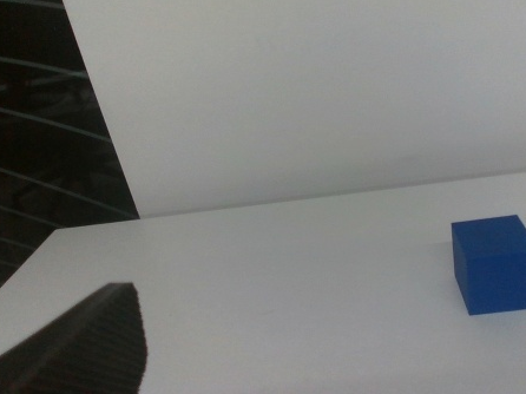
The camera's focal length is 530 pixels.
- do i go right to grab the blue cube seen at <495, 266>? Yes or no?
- Yes
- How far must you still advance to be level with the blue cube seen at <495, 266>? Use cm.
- About 22.5cm, forward only.
